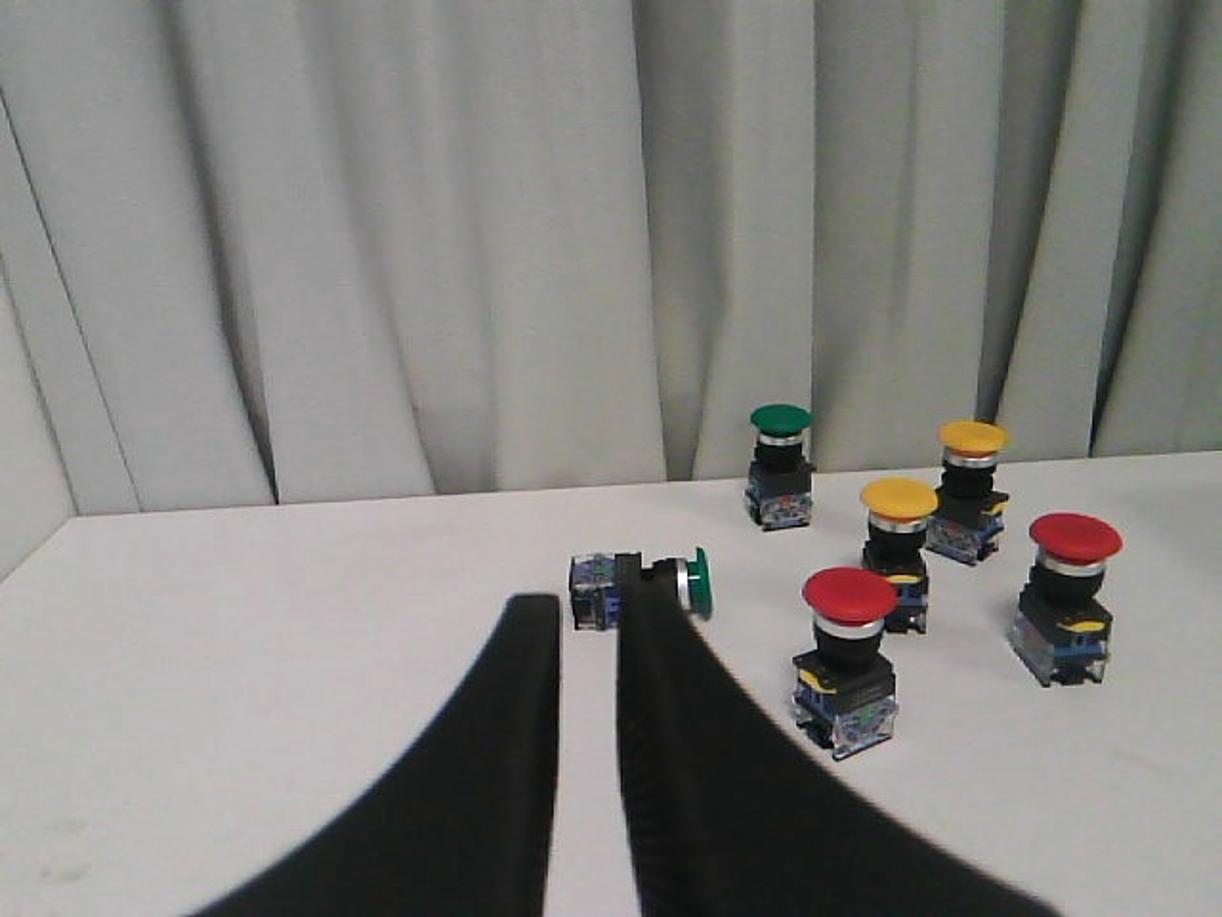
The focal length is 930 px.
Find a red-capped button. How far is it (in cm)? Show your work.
Position in the image: (846, 593)
Endpoints: (804, 596), (896, 596)
Size in pixels = 896 − 804 = 92 px
True size ≈ 3.8 cm
Depth = focal length × true size / size in pixels = 930 × 3.8 / 92 = 38.4 cm
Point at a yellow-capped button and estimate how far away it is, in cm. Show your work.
Position in the image: (892, 497)
Endpoints: (862, 499), (936, 499)
Size in pixels = 936 − 862 = 74 px
True size ≈ 3.7 cm
Depth = focal length × true size / size in pixels = 930 × 3.7 / 74 = 46.5 cm
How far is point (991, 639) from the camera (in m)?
0.492
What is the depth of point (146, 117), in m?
0.566
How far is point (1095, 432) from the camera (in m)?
0.700
